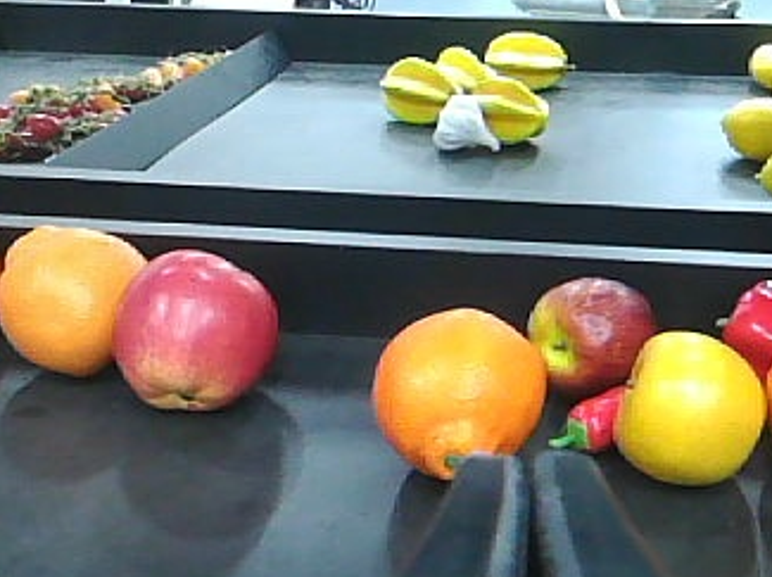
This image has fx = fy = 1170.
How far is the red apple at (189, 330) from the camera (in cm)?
66.9
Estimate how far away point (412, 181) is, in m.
1.13
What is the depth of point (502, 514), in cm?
10.1
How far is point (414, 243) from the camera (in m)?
0.79
